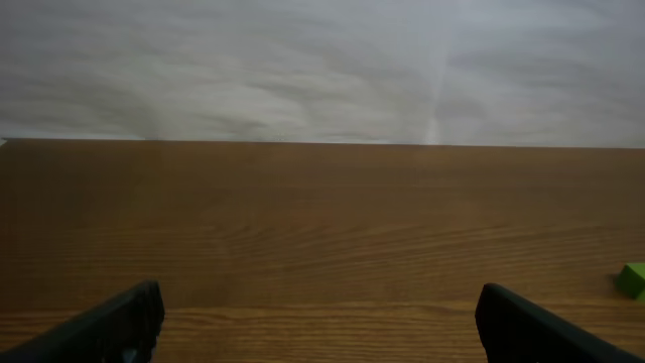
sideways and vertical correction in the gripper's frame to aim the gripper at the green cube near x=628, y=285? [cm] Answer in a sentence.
The sideways and vertical offset from the gripper's axis to the green cube near x=628, y=285 is 30.9 cm to the right and 17.0 cm down.
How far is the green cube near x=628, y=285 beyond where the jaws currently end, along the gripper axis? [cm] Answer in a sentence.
Along the gripper's pointing direction, the green cube near x=628, y=285 lies ahead of the fingertips by 20.0 cm.
